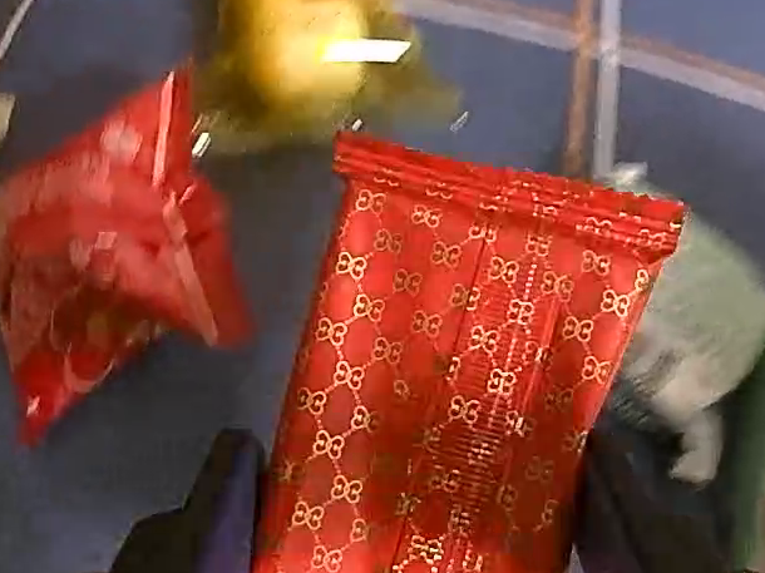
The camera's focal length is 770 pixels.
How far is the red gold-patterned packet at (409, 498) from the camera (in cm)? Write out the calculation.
True size ≈ 4.6 cm
Edges: (271, 459), (570, 544)
Size in the image = √((570 − 271)² + (544 − 459)²) = 311 px
Distance = focal length × true size ÷ size in the image = 770 × 4.6 ÷ 311 = 11.4 cm
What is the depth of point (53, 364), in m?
0.17
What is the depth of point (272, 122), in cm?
20.5
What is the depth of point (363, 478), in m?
0.11
